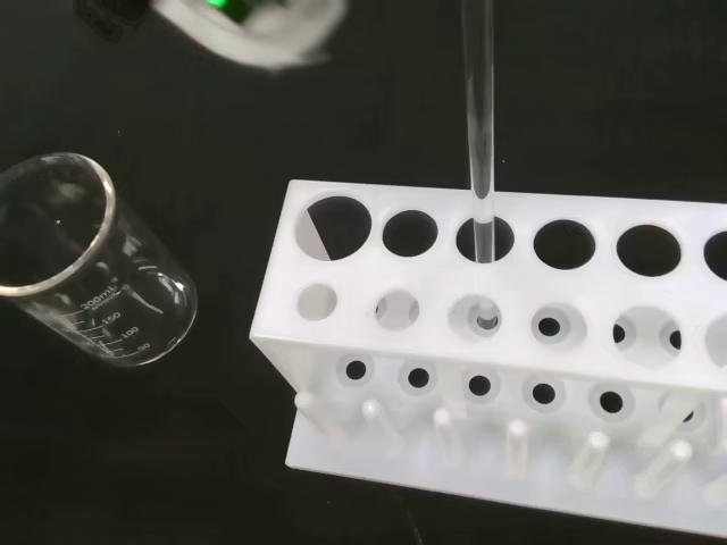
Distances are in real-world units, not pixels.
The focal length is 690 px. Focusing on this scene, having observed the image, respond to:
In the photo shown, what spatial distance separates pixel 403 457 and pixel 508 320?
99 mm

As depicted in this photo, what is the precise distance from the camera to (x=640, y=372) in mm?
227

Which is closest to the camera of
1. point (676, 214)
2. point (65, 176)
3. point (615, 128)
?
point (676, 214)

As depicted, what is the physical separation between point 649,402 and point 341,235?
171 mm

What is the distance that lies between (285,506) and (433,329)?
0.410ft

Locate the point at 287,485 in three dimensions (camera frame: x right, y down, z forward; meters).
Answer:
(-0.036, 0.097, 0.318)

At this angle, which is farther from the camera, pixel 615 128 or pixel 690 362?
pixel 615 128

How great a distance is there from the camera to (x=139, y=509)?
0.324 meters

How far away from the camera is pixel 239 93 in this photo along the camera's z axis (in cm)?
42.9

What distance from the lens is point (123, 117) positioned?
43.5cm

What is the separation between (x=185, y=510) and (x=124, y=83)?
0.273m

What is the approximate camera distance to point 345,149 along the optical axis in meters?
0.398

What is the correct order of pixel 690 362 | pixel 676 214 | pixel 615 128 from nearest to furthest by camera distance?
pixel 690 362
pixel 676 214
pixel 615 128

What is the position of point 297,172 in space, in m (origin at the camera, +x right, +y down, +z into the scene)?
(-0.040, -0.058, 0.396)

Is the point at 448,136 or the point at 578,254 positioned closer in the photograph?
the point at 578,254

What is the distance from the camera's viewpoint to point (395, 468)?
308mm

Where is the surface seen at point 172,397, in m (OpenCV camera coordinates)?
(-0.097, 0.062, 0.346)

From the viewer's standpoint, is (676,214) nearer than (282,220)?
Yes

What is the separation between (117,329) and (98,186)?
0.065 m

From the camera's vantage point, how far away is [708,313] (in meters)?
0.232

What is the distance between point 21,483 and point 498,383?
234mm

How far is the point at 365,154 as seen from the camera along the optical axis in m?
0.394

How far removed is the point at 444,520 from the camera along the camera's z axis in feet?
0.987
